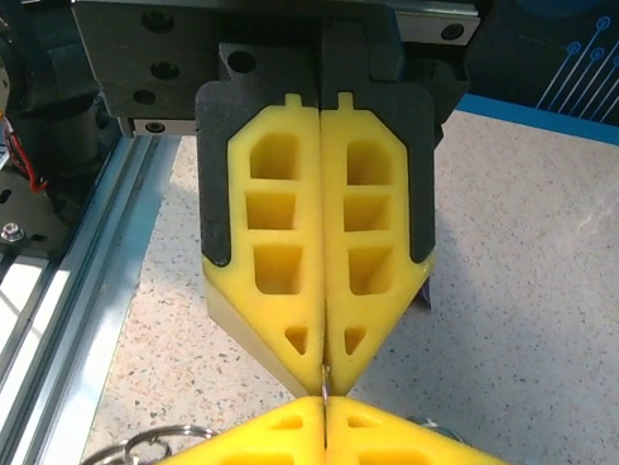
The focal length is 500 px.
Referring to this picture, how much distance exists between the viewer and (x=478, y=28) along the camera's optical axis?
0.133m

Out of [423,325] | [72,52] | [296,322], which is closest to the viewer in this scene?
[296,322]

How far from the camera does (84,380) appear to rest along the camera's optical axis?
1.002 ft

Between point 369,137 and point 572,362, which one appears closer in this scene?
point 369,137

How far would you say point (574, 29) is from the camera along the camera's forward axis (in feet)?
2.132

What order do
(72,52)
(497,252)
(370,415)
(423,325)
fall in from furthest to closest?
(497,252), (423,325), (72,52), (370,415)

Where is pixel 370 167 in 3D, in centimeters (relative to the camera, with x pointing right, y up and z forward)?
(1.4, 1.5, 11.6)

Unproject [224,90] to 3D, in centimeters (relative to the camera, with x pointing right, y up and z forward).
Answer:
(-1.8, 3.1, 10.8)

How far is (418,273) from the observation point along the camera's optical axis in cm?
11.0

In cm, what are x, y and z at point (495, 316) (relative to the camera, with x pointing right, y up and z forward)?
(15.7, -7.1, 41.3)

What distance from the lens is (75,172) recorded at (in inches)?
15.46

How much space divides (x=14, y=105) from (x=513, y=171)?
50.5 centimetres

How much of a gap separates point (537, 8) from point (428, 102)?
2.089ft

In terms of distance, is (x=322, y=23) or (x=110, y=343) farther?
(x=110, y=343)

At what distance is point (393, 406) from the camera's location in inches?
13.18

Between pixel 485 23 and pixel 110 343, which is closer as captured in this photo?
pixel 485 23

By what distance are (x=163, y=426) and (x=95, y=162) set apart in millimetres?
224

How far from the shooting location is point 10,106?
322 mm

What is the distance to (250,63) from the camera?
0.379 feet

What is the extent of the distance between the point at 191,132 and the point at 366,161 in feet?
0.195

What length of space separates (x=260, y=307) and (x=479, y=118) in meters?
0.623

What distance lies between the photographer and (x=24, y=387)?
0.962ft

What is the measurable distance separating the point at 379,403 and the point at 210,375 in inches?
4.54
